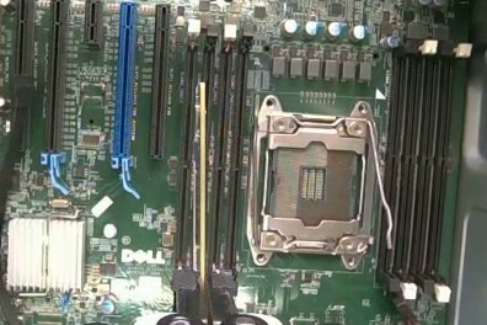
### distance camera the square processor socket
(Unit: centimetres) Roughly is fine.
29

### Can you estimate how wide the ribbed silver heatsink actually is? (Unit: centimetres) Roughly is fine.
5

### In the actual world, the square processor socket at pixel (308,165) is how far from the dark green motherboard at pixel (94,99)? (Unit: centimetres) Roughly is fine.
13

